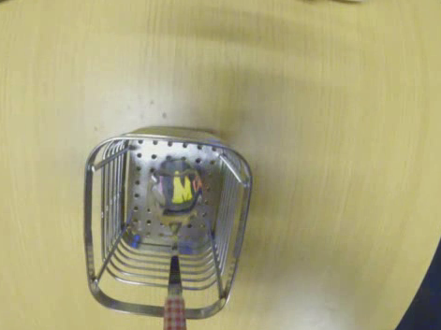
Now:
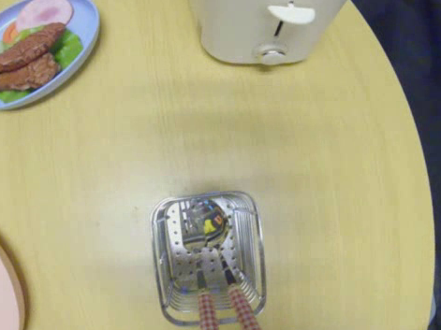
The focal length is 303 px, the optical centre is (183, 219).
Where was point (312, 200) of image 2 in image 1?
[320, 162]
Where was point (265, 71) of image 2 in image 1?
[307, 0]
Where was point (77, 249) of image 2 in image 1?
[18, 173]
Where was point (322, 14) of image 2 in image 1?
out of view
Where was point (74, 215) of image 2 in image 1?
[20, 132]
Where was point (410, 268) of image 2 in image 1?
[401, 268]
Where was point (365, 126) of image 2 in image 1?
[409, 94]
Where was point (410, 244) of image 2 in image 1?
[411, 242]
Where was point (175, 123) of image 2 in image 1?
[169, 31]
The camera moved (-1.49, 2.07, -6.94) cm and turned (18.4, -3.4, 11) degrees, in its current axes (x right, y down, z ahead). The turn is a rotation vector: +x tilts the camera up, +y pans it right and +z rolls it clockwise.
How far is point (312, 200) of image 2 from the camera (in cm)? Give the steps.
Match in image 1: (320, 162)
Lens distortion: too large to triangulate
Estimated depth ≈ 29.5 cm
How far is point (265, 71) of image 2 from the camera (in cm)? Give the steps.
Match in image 1: (307, 0)
Lens distortion: too large to triangulate
Estimated depth ≈ 29.3 cm
